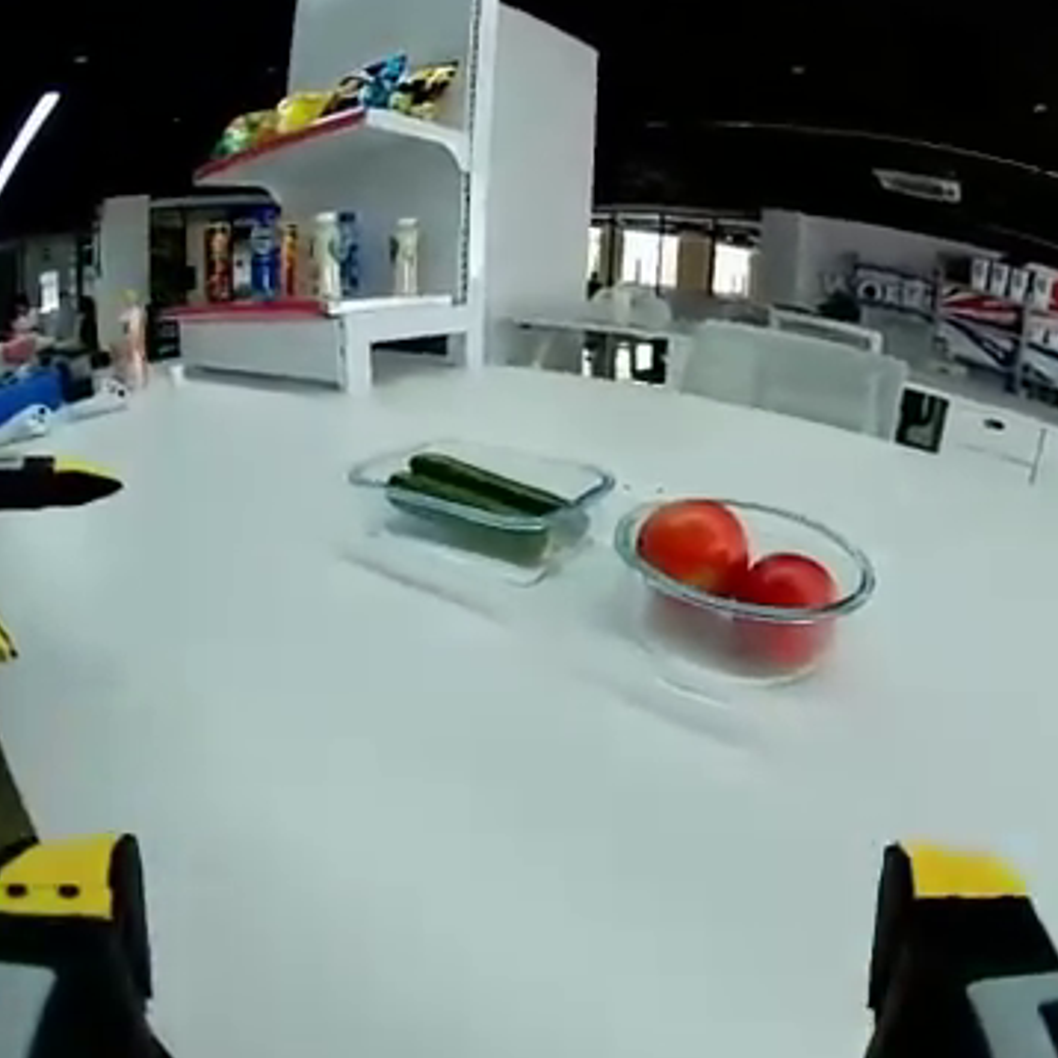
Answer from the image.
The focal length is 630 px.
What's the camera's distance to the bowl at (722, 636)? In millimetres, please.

About 397 millimetres.

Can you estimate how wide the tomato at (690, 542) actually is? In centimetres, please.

About 6.9 centimetres.

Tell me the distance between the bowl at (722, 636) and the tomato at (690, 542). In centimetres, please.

About 7.1 centimetres.

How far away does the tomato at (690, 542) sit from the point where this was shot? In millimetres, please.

About 381 millimetres.

